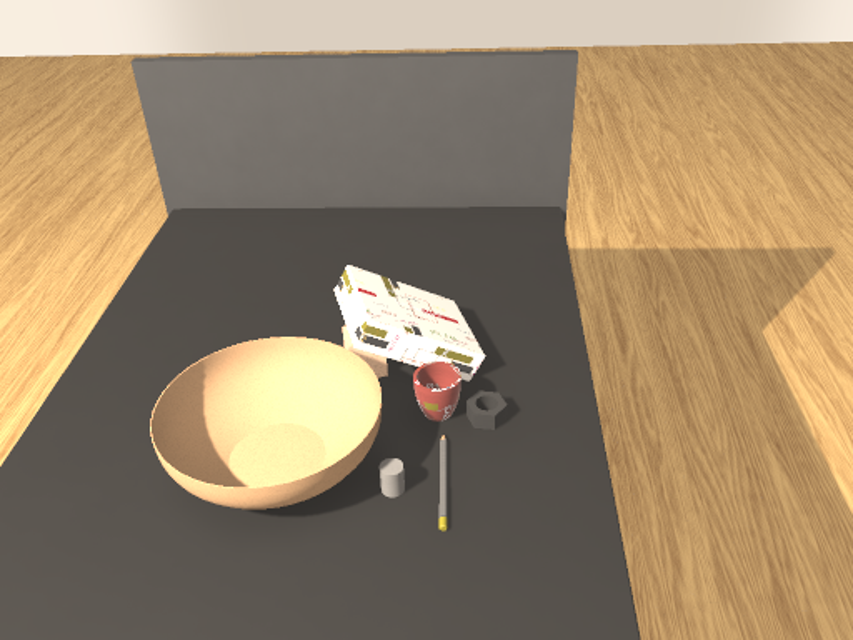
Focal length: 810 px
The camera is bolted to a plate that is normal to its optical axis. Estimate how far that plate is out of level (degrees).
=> Approximately 55 deg
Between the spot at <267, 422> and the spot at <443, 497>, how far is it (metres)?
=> Approximately 0.224 metres
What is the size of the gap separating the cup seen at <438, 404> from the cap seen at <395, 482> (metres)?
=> Approximately 0.086 metres
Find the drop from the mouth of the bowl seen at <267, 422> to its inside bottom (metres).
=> Approximately 0.071 metres
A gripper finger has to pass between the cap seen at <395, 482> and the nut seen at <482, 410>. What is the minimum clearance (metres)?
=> Approximately 0.108 metres
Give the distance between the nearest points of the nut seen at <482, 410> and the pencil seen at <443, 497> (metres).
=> Approximately 0.035 metres
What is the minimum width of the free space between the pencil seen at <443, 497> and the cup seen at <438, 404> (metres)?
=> Approximately 0.022 metres
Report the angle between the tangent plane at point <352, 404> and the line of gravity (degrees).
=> Approximately 49 deg
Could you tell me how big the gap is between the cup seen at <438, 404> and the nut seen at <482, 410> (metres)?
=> Approximately 0.009 metres
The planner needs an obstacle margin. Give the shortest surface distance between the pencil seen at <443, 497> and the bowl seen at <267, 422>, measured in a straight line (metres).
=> Approximately 0.073 metres
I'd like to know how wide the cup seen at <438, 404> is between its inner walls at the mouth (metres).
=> Approximately 0.044 metres
